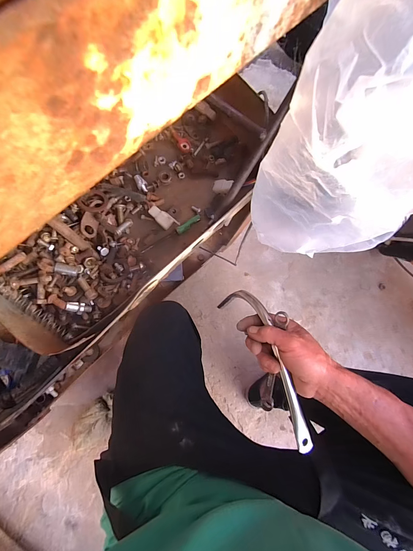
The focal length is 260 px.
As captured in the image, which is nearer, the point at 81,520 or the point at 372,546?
the point at 372,546

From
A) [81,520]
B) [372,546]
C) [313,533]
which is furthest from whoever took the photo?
[81,520]

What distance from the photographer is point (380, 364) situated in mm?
813

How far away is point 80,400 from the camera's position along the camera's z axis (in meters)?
0.734

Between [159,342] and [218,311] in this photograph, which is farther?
[218,311]

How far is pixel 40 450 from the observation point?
27.64 inches

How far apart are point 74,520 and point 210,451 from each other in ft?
1.839

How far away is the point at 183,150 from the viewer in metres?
0.341

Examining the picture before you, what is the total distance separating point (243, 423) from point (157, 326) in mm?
454

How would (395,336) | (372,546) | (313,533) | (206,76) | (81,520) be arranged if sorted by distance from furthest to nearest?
1. (395,336)
2. (81,520)
3. (372,546)
4. (313,533)
5. (206,76)

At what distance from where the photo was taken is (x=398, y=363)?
818 millimetres

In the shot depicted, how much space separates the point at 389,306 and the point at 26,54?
3.346 feet

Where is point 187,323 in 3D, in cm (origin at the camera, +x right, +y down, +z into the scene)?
(-4.1, 10.4, 56.6)

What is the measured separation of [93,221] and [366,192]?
0.280 metres

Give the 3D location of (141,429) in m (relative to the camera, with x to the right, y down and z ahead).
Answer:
(-0.115, 0.271, 0.464)

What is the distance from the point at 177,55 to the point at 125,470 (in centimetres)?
55.3

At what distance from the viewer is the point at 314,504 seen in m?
0.371

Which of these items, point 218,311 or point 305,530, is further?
point 218,311

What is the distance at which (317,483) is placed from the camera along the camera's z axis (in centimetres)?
38.1

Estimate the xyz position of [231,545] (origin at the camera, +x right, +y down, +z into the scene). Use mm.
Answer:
(24, 257, 251)

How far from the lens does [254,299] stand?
406 mm

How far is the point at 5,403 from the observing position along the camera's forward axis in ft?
0.877
